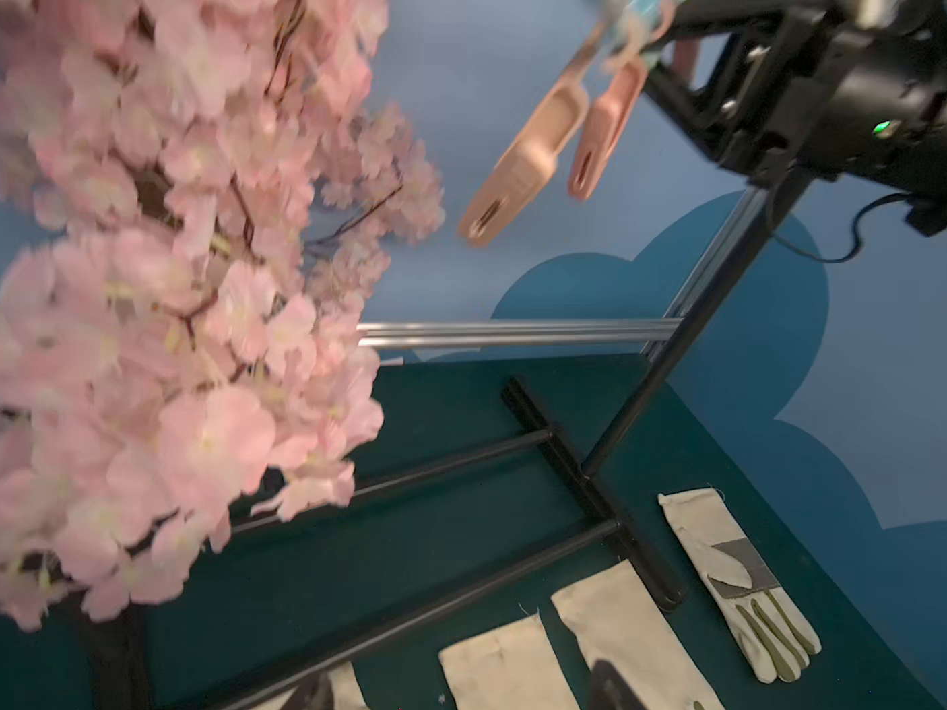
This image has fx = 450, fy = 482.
The arm's lateral step to align the jaws with the cream glove seen at (518, 709) is 5.9 cm to the right.
The fingertips would draw even with the cream glove seen at (518, 709) after a forward move of 21.4 cm.
